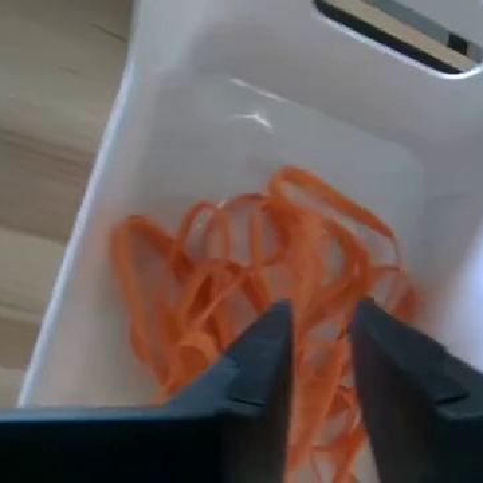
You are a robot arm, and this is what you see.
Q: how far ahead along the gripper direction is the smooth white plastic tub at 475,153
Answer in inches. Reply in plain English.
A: The forward distance from the fingertips along the approach axis to the smooth white plastic tub at 475,153 is 2.8 inches.
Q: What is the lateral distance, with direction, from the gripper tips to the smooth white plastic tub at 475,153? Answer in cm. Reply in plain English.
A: Relative to the jaws, the side-to-side position of the smooth white plastic tub at 475,153 is 6.1 centimeters right.
